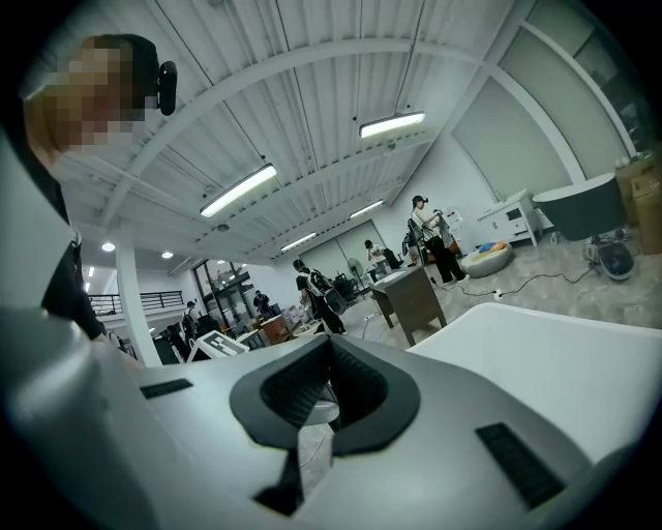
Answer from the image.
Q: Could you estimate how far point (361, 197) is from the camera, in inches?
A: Its depth is about 171.6 in.
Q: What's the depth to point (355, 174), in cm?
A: It's roughly 325.3 cm from the lens.
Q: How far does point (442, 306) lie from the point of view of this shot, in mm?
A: Close to 1879 mm.
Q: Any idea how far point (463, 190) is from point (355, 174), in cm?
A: I'd say 254.1 cm.
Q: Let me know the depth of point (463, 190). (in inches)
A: Around 109.8 in.
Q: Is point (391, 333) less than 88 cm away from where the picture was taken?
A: no
